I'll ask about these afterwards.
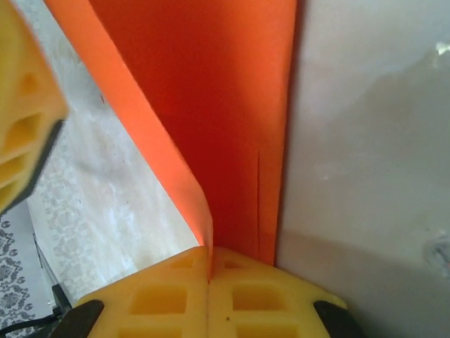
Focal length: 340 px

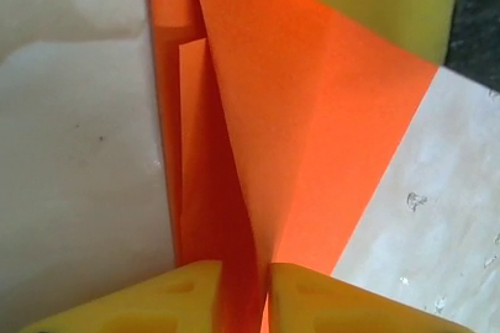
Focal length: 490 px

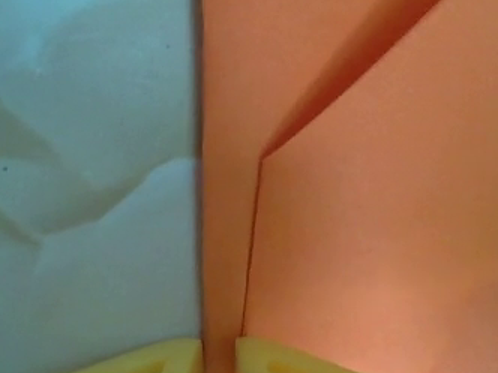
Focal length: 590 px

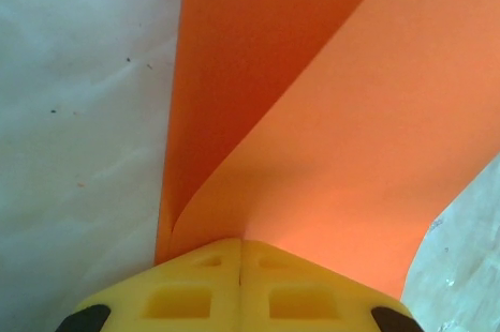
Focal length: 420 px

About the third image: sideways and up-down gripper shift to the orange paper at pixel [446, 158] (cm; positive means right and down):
(+4, -3)
